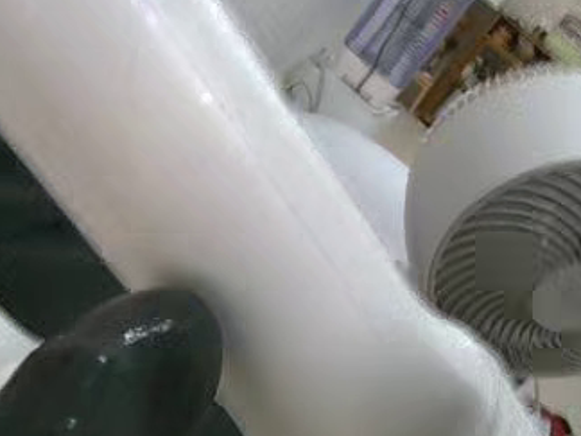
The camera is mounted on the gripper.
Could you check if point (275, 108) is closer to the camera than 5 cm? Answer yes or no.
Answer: no
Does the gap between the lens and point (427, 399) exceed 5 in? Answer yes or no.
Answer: no
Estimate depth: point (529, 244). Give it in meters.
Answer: 0.585 m
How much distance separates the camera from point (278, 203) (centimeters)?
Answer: 9.3 cm
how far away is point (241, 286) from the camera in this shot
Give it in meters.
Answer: 0.095 m
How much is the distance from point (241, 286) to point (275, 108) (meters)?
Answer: 0.024 m
